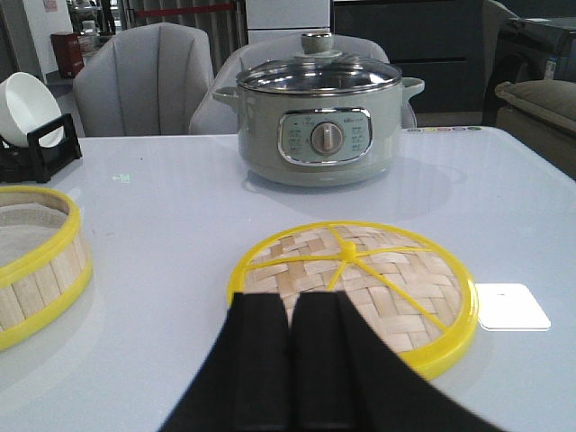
Operator: Determine the vector, in meters, from the camera's origin to the woven bamboo lid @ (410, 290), with components along x forward, y left, z up.
Robot: 0.363, -0.103, -0.069
